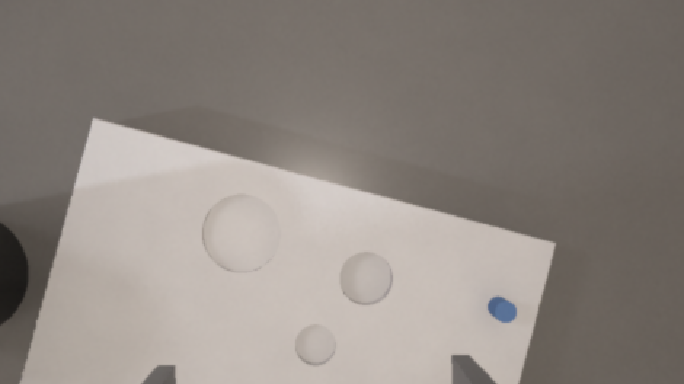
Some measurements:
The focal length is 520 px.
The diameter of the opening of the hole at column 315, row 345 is 1.7 cm.
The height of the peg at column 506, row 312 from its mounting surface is 0.9 cm.
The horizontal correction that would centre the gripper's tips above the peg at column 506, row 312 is 7.8 cm.
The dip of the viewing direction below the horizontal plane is 87 degrees.
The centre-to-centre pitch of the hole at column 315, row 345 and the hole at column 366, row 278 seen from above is 3.5 cm.
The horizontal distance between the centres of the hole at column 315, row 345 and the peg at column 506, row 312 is 7.9 cm.
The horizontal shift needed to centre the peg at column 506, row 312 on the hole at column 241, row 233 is 11.3 cm.
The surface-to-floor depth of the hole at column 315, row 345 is 0.3 cm.
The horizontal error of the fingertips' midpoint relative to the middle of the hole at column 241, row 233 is 4.9 cm.
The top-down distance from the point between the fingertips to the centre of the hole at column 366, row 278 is 2.9 cm.
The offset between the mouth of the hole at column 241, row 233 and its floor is 0.3 cm.
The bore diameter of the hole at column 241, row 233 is 3.3 cm.
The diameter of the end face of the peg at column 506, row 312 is 0.9 cm.
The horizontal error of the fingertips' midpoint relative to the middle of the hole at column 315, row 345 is 0.9 cm.
